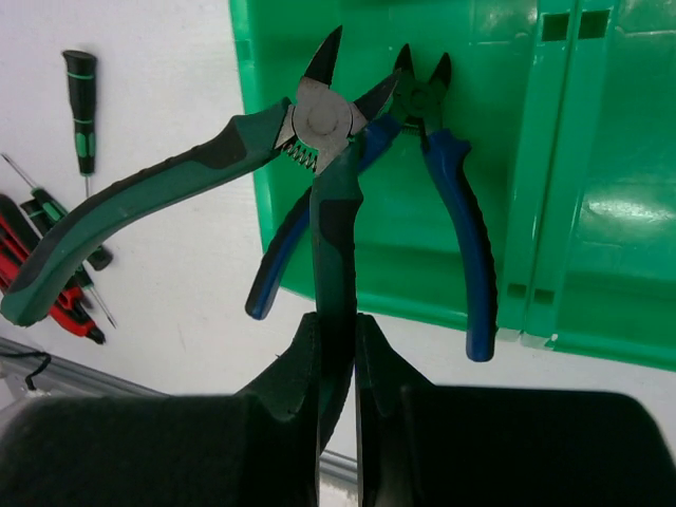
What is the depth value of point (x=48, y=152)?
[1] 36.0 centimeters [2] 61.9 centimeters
[1] 36.0 centimeters
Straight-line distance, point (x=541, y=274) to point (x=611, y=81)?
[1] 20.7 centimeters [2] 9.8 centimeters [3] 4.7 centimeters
[2] 9.8 centimeters
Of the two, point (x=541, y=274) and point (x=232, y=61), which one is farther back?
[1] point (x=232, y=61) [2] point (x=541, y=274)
[1] point (x=232, y=61)
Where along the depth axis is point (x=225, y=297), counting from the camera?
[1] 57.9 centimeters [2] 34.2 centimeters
[2] 34.2 centimeters
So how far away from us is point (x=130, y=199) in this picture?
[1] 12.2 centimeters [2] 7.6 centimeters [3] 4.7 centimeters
[1] 12.2 centimeters
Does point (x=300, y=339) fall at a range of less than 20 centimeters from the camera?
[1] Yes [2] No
[1] Yes
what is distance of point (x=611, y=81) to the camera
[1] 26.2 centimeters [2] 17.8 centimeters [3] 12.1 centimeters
[2] 17.8 centimeters
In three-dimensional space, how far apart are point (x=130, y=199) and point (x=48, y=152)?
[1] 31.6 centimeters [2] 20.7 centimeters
[1] 31.6 centimeters
